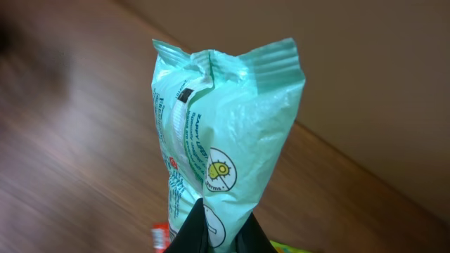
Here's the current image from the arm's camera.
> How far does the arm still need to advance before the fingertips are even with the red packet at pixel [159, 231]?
235 mm
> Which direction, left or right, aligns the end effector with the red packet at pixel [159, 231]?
left
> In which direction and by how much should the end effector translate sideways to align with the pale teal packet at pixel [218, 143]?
left by 1 mm
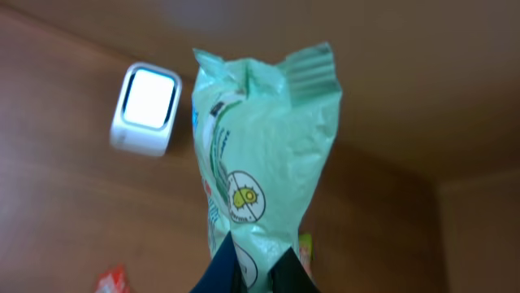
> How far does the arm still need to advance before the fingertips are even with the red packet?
195 mm
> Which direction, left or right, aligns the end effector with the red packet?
left
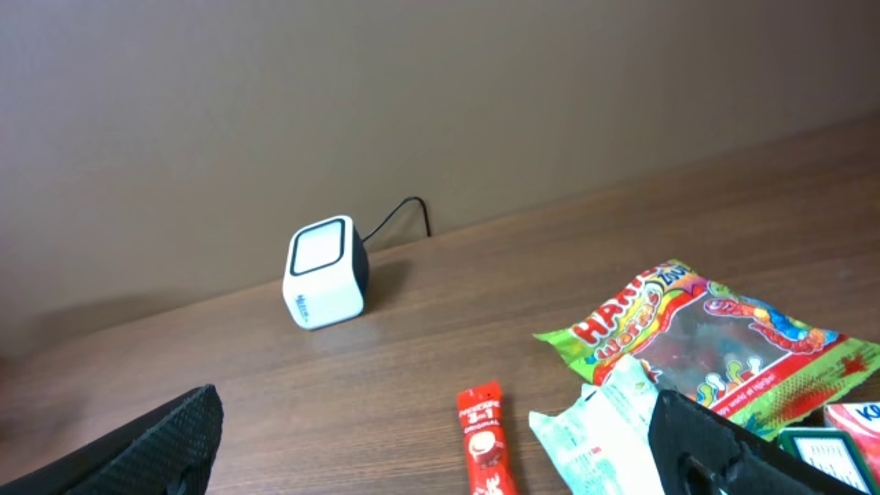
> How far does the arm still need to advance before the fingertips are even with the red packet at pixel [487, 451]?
129 mm
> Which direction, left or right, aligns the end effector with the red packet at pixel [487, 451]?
right
